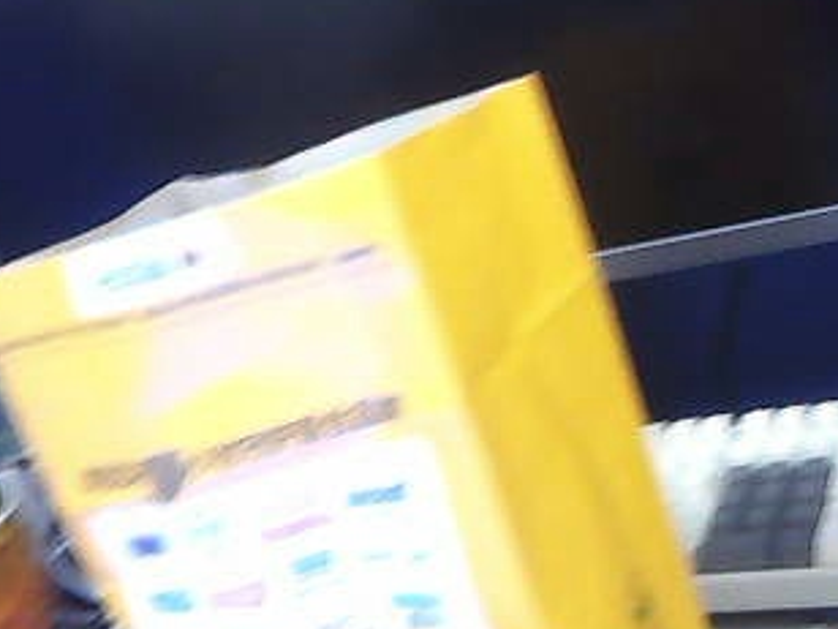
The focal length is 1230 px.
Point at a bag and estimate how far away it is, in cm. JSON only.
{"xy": [325, 404], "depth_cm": 34.2}
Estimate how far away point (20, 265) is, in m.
0.367
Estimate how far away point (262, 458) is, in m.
0.353
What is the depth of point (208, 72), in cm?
67.3
